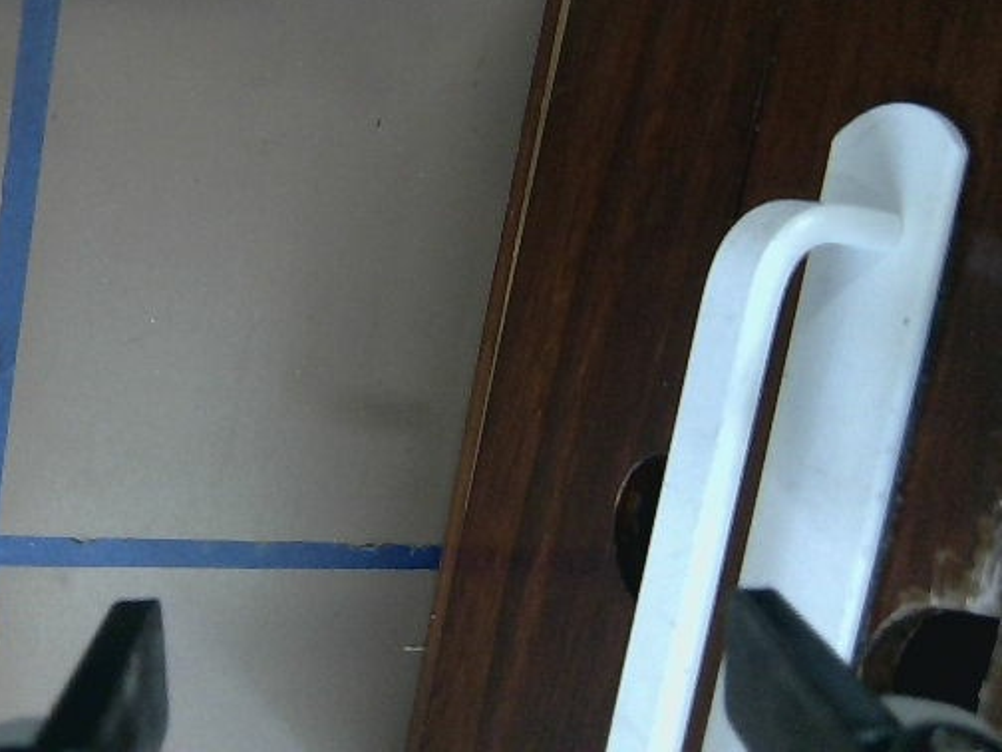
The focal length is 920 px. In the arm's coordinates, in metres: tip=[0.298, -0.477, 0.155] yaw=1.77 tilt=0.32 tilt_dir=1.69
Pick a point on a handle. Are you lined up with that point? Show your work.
Handle: at (879, 223)
Where the gripper would land: (262, 394)
Gap right in the image ≈ 0.085 m
Gap up in the image ≈ 0.064 m
Image right, in the arm's axes = (cos(yaw), sin(yaw)) = (cos(1.77), sin(1.77)) = (-0.198, 0.980)
Image up, in the arm's axes = (-sin(yaw), cos(yaw)) = (-0.980, -0.198)
Move = gap right × image right + gap up × image up = 0.085 × (-0.198, 0.980) + 0.064 × (-0.980, -0.198) = (-0.080, 0.071) m
New position = tip + move = (0.298, -0.477) + (-0.080, 0.071) = (0.218, -0.406) m
Distance to move = √((-0.080)² + 0.071²) = 0.107 m
Lined up (within 0.02 m)? 0.107 ≥ 0.02, so no
